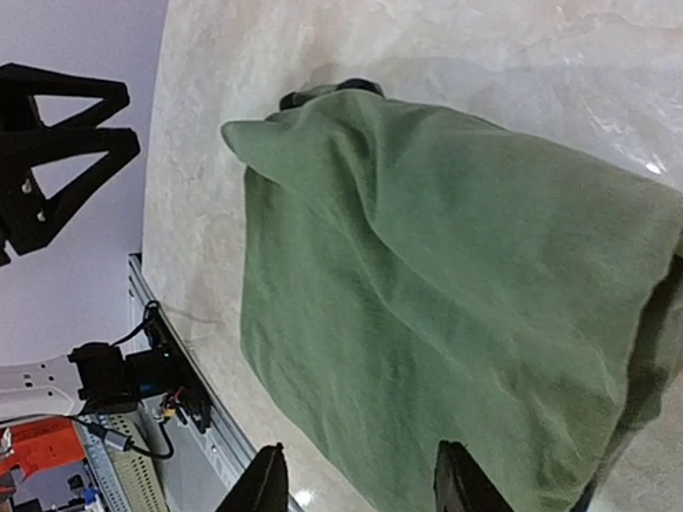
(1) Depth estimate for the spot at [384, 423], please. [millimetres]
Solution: 256 mm
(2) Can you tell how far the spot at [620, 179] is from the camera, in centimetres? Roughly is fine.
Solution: 11 cm
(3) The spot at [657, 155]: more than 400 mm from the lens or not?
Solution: no
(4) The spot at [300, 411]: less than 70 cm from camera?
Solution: yes
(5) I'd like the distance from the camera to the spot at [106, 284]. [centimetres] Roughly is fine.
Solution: 71 cm
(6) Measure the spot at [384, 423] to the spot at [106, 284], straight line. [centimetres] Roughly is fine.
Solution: 62 cm
